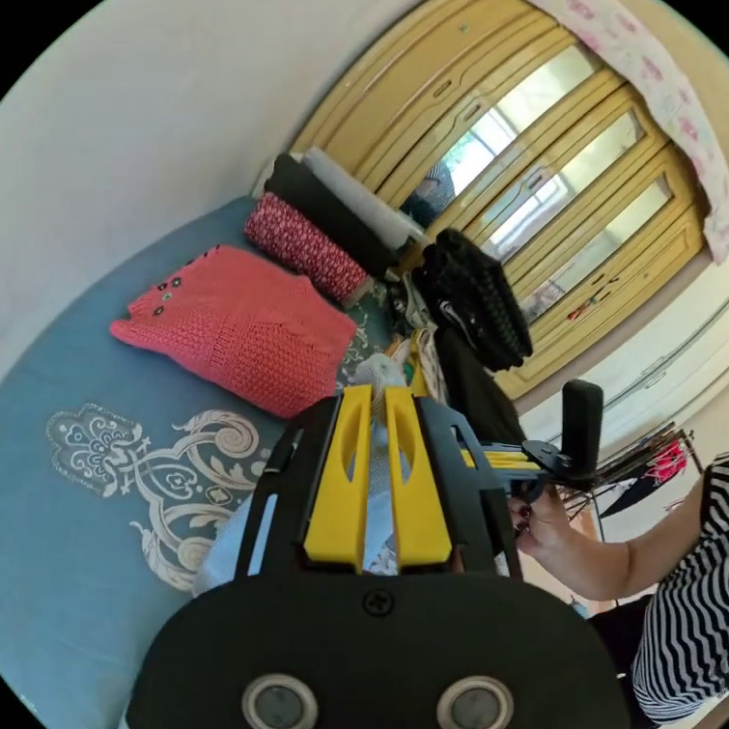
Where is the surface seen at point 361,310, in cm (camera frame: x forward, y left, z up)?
(73.2, 0.8, 14.7)

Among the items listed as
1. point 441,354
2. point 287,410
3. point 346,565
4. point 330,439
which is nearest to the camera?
point 346,565

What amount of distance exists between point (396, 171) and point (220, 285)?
0.978 metres

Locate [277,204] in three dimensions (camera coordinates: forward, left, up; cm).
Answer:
(54.0, 19.5, 36.2)

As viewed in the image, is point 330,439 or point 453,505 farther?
point 330,439

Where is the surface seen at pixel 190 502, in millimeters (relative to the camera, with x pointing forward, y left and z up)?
(226, 185, -138)

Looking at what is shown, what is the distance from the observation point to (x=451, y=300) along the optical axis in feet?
2.194

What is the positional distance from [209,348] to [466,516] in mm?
323

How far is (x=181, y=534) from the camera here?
198 millimetres

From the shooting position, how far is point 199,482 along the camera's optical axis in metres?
0.246

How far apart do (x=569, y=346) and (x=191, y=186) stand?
1805 millimetres

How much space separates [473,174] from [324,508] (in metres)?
1.429

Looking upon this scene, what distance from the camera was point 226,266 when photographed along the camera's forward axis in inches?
15.21

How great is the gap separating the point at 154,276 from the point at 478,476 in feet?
1.694

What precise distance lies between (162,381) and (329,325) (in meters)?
0.255

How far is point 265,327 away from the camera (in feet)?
1.064

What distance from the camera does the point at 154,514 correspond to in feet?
0.632

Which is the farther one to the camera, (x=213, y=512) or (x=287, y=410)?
(x=287, y=410)

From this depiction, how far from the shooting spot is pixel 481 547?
55 mm

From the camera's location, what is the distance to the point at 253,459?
0.307 metres

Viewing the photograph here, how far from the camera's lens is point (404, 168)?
37.85 inches

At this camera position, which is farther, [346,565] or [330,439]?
[330,439]

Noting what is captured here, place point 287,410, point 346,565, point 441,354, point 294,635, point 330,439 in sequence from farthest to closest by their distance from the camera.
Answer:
point 441,354 > point 287,410 > point 330,439 > point 346,565 > point 294,635
